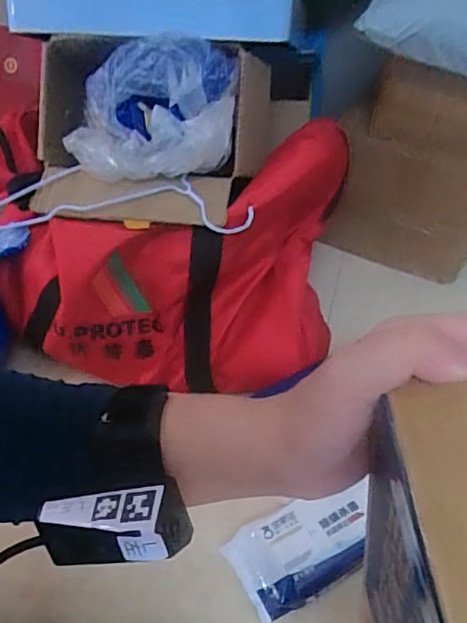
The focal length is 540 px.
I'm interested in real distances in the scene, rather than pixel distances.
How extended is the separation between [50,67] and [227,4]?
0.230 meters

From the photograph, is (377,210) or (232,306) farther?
(377,210)

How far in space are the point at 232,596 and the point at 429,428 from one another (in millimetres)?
463

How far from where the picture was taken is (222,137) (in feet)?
1.984

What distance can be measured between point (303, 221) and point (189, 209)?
162 millimetres

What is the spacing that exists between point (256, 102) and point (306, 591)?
1.742 feet

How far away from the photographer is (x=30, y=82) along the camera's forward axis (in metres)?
1.075

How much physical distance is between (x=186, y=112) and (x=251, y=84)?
0.074 meters

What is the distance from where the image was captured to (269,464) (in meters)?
0.244

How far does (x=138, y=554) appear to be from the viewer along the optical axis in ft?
0.728

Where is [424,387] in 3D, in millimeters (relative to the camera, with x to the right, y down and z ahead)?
(74, 31, 206)

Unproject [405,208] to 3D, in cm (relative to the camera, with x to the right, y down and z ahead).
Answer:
(24.2, -13.9, 79.0)

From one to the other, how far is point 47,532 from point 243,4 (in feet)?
1.800

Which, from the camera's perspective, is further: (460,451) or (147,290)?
(147,290)

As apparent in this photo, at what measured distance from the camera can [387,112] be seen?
714 mm

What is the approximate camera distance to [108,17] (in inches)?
27.67

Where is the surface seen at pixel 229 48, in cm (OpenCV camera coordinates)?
(-0.4, -26.9, 61.6)

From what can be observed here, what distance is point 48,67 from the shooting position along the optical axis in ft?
2.275

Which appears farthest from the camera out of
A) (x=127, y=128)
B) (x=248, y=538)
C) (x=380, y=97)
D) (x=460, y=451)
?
(x=380, y=97)

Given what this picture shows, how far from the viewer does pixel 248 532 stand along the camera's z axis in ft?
1.902

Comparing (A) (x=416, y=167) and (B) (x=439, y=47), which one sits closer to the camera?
(B) (x=439, y=47)

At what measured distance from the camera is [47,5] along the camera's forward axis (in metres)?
0.714

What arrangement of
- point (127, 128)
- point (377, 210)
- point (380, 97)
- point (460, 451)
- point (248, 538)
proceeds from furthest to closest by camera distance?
1. point (377, 210)
2. point (380, 97)
3. point (127, 128)
4. point (248, 538)
5. point (460, 451)
